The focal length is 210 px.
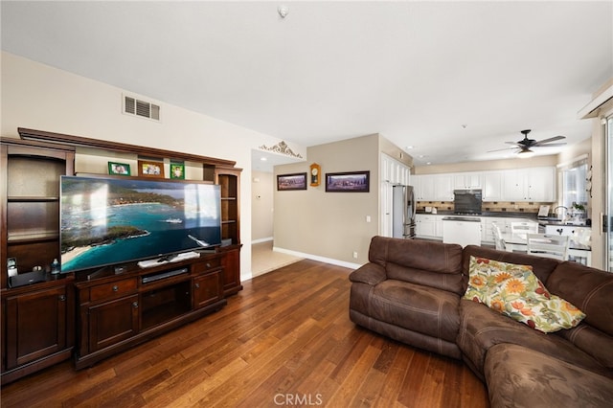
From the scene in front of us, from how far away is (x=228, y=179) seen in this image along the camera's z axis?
329 centimetres

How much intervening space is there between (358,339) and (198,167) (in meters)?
2.93

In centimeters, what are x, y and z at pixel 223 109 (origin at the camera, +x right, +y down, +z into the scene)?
(-116, -132, 295)

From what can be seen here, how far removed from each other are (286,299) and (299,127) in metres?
2.78

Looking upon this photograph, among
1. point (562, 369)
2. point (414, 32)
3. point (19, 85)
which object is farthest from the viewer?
point (19, 85)

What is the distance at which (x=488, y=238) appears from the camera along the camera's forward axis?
6.27 meters

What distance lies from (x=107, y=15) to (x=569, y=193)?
28.5 ft

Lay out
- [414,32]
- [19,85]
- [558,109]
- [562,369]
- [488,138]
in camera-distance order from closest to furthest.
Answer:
[562,369] → [414,32] → [19,85] → [558,109] → [488,138]

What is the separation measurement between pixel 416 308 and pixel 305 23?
98.6 inches

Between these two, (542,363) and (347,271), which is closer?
(542,363)

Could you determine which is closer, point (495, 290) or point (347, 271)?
point (495, 290)

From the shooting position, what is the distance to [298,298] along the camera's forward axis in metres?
3.01

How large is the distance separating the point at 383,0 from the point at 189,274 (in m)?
3.01

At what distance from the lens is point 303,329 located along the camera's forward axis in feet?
7.54

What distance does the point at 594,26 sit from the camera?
1528 millimetres

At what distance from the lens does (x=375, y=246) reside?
277 centimetres

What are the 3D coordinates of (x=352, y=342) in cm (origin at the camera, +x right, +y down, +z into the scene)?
(46, 138, 210)

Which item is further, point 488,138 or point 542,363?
point 488,138

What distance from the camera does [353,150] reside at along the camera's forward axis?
4.32m

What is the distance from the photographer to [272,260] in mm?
4715

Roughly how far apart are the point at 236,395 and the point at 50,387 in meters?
1.42

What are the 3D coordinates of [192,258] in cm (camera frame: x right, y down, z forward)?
(-133, 63, 247)

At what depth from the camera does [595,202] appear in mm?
2410
